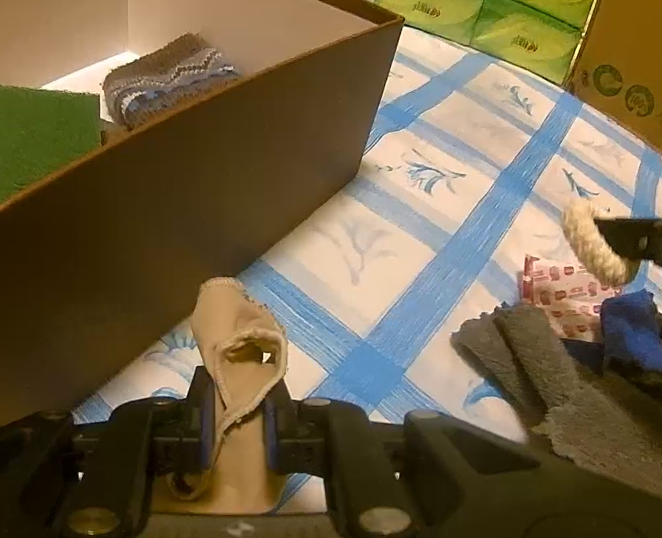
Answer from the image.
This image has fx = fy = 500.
So how far away from us is the brown box at pixel x=95, y=262 in this picture in m?
roughly 0.148 m
For my depth test, please say which of the point at x=331, y=187 and the point at x=353, y=314 is the farther object.
the point at x=331, y=187
Locate the red-white packet with one point.
x=561, y=295
Which of these is closer to the viewer: the beige cloth at pixel x=238, y=348 or the point at x=423, y=365?
the beige cloth at pixel x=238, y=348
i need the depth for the blue cloth at pixel x=638, y=335
(in m)
roughly 0.242 m
